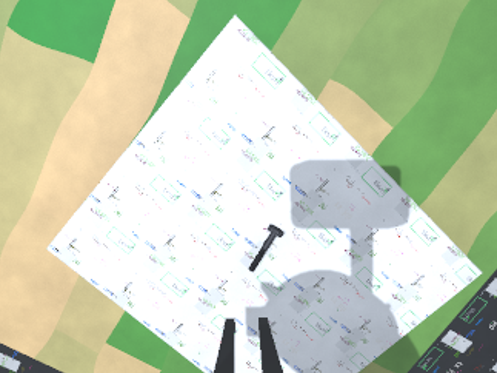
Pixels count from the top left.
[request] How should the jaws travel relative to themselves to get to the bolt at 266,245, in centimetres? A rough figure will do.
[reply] right: 2 / up: 1 / forward: 8
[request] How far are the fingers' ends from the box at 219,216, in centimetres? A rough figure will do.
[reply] 9
